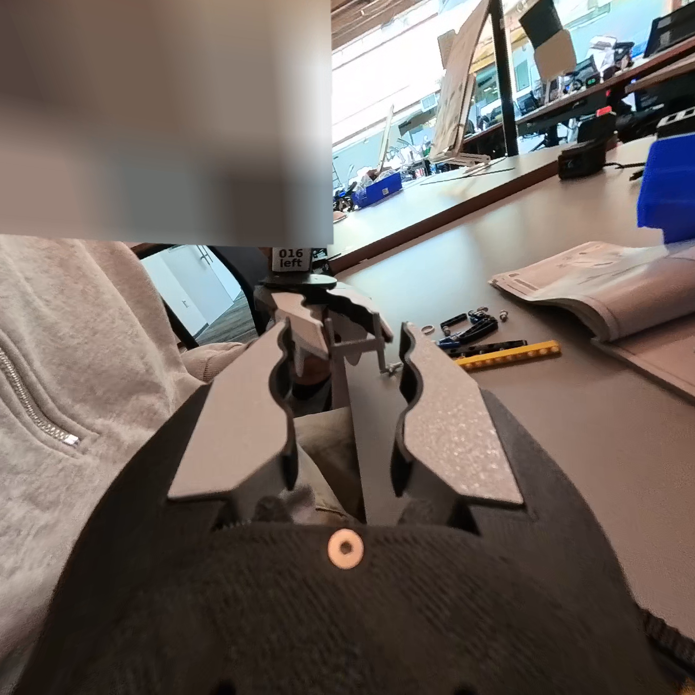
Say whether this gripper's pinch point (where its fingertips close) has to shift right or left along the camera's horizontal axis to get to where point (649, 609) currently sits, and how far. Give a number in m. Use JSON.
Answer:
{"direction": "right", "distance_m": 0.111}

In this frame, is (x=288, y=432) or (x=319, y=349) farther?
(x=319, y=349)

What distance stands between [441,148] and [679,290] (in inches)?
49.33

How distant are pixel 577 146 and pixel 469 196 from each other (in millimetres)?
223

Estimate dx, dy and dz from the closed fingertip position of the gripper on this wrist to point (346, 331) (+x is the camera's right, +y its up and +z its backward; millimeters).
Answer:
(-1, 0, -99)

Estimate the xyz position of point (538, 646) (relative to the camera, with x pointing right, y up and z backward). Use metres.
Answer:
(0.026, -0.041, -0.040)

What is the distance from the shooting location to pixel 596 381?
0.635 ft

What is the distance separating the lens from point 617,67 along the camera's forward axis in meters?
1.820

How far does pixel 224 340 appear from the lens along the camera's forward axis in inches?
138.47

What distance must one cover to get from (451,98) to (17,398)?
1463mm

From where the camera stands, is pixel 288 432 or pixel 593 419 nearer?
pixel 288 432

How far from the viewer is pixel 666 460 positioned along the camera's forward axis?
0.468ft

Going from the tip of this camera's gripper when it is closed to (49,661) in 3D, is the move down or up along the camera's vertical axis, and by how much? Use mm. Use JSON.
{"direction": "down", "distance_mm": 59}

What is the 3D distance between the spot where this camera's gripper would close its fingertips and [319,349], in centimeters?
3.3

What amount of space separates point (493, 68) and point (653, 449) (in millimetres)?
7015

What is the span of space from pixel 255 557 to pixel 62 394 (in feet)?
0.618

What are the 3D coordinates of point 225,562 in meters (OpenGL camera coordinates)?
(-0.020, -0.035, -0.048)

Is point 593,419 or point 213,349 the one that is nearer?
point 593,419

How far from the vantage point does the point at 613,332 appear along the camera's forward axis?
0.653ft

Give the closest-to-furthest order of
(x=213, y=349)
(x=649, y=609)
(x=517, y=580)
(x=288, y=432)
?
(x=517, y=580) < (x=288, y=432) < (x=649, y=609) < (x=213, y=349)

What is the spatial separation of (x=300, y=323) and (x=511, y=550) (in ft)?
0.532

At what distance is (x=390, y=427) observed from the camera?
9.21 inches

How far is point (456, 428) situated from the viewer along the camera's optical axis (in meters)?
0.077

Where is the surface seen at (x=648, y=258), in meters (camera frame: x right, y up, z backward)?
(0.247, 0.073, -0.240)

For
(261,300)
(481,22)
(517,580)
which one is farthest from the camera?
(481,22)

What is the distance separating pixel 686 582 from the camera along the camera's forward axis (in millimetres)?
109

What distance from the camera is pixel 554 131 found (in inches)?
97.82
